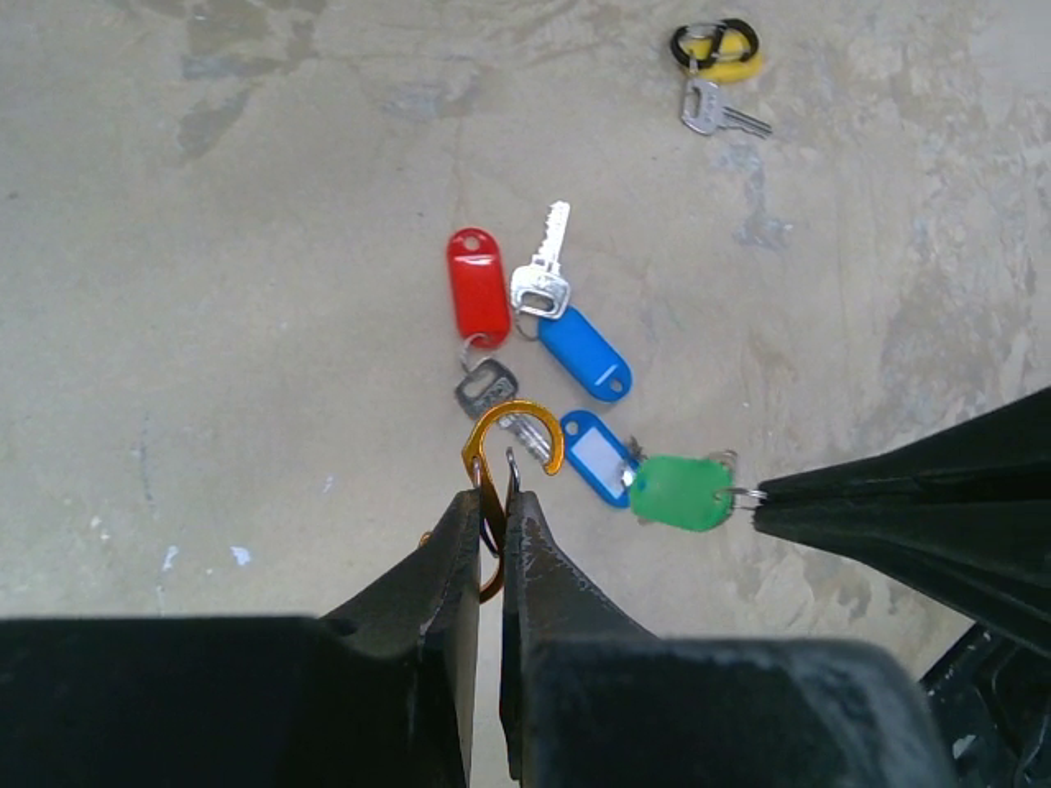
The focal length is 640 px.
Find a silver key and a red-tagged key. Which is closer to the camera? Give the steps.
Silver key: pixel (706, 114), depth ~ 30.4 cm
Red-tagged key: pixel (472, 253), depth ~ 25.5 cm
Compare the depths: 25.5 < 30.4
Closer to the camera: red-tagged key
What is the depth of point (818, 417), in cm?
31.9
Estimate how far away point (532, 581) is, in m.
0.090
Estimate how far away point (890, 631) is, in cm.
32.7
